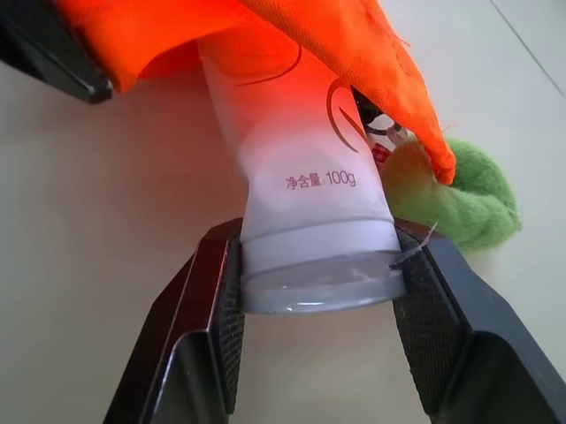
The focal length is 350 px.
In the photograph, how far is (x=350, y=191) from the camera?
8.0cm

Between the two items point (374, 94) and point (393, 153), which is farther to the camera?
point (393, 153)

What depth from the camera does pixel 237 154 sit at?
0.09 meters

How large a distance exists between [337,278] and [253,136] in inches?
1.67

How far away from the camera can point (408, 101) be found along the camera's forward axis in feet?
0.30

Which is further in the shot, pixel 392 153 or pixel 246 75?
pixel 392 153

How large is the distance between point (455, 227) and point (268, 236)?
0.254ft

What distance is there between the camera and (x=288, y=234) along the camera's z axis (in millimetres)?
76

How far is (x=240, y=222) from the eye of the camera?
0.09 metres

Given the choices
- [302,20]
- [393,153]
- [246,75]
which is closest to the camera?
[302,20]

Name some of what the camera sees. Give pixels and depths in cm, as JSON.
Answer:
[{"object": "slim white squeeze tube", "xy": [296, 177], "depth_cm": 8.2}]

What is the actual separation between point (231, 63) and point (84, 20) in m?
0.05

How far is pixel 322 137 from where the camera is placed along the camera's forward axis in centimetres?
8.6

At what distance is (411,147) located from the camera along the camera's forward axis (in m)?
0.13

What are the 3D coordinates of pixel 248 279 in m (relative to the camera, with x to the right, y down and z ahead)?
(-0.006, 0.015, 0.075)

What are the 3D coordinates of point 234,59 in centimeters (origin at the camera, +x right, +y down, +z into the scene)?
(-1.2, -4.3, 9.8)

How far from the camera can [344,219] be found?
7.7 cm

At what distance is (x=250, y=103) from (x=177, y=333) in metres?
0.06
